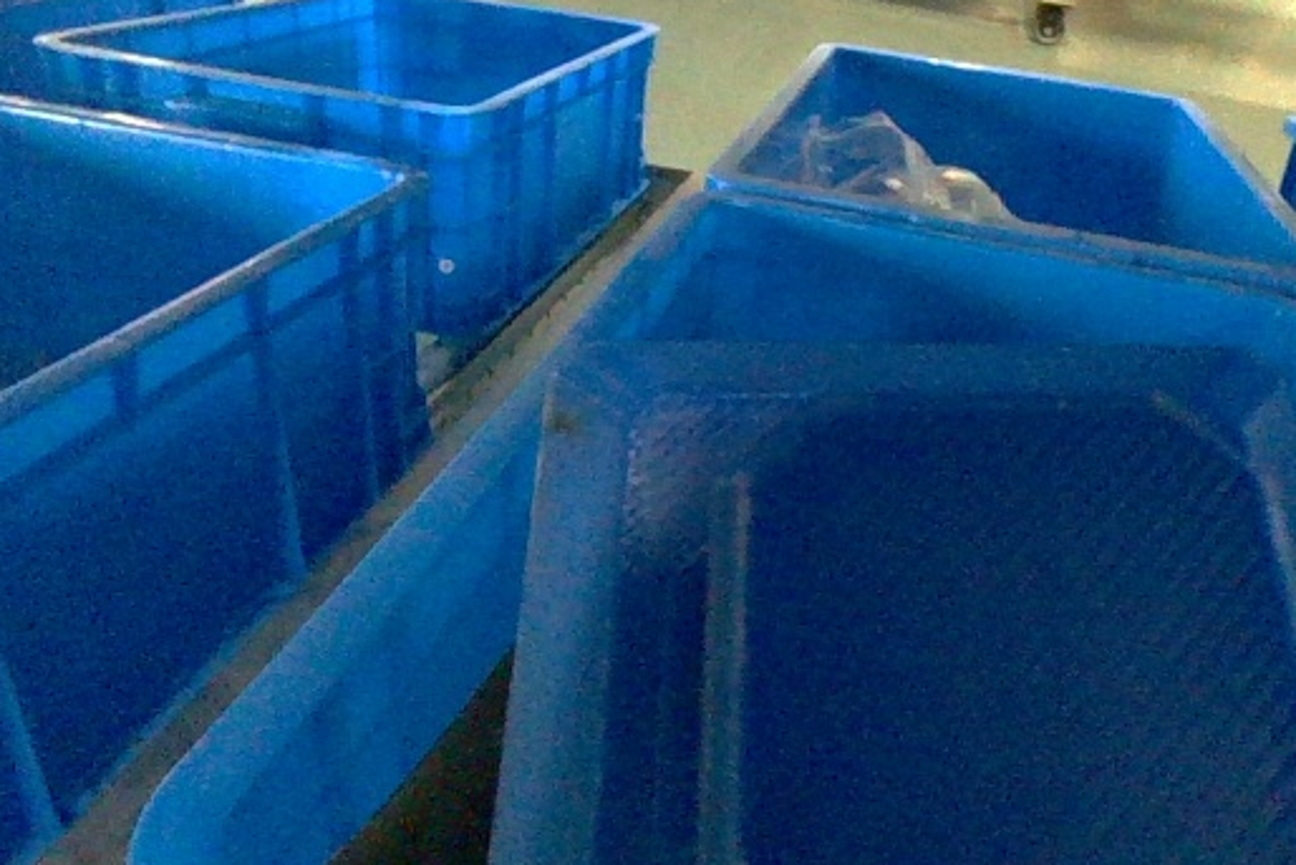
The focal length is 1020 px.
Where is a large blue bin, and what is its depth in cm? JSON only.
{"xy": [1128, 150], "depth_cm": 92.8}
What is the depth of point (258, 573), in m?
0.433
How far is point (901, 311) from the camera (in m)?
0.547
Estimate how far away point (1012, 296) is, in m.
0.534
